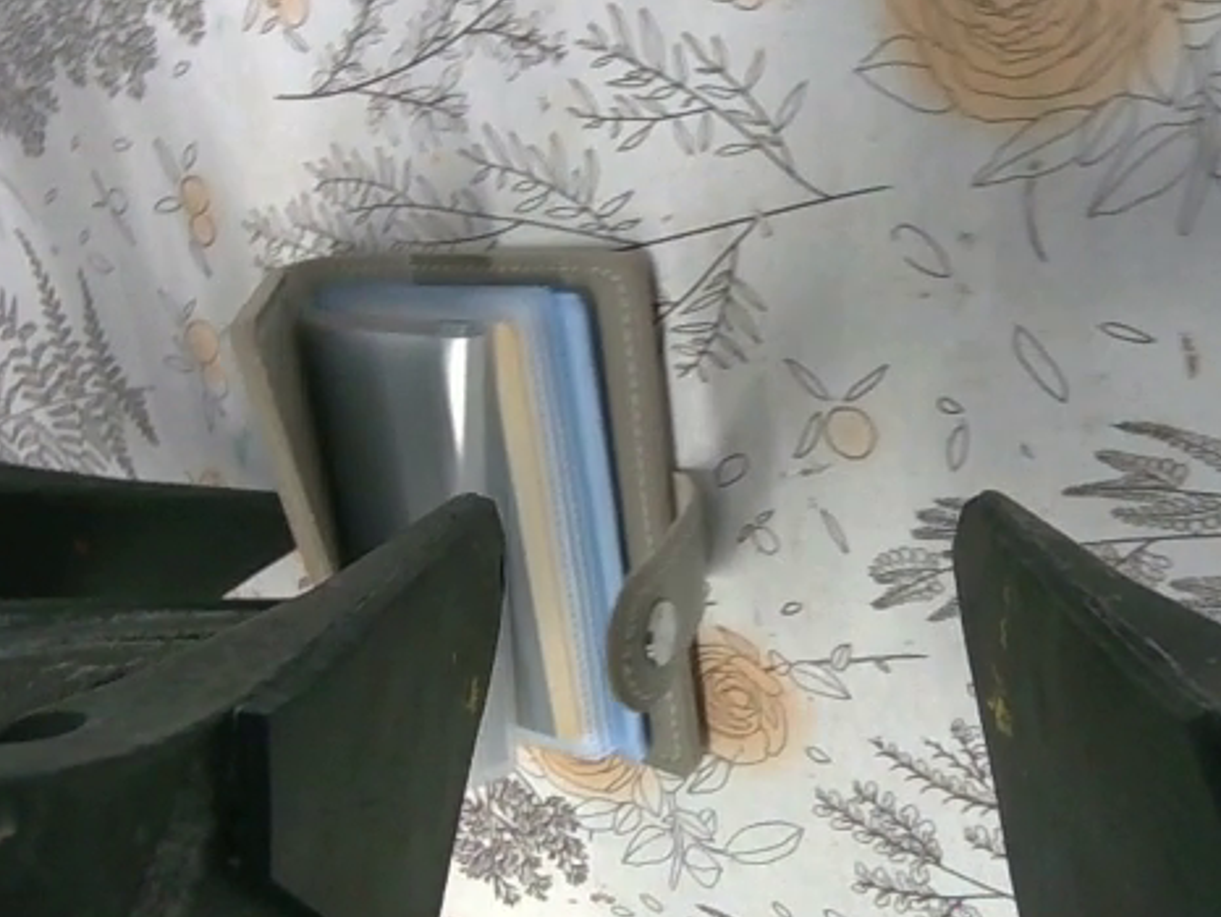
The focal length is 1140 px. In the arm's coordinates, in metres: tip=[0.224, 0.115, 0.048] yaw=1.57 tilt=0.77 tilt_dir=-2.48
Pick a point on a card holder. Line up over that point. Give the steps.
Card holder: at (651, 627)
Where the gripper would land: (875, 420)
Offset right in the picture ≈ -0.029 m
Offset up in the picture ≈ -0.034 m
Picture right, in the arm's axes = (cos(yaw), sin(yaw)) = (cos(1.57), sin(1.57)) = (0.001, 1.000)
Picture up, in the arm's axes = (-sin(yaw), cos(yaw)) = (-1.000, 0.001)
Move = offset right × picture right + offset up × picture up = -0.029 × (0.001, 1.000) + (-0.034) × (-1.000, 0.001) = (0.034, -0.029) m
New position = tip + move = (0.224, 0.115) + (0.034, -0.029) = (0.258, 0.086) m
Length of the move = √(0.034² + (-0.029)²) = 0.045 m
Lined up already (within 0.02 m)? 0.045 ≥ 0.02, so no
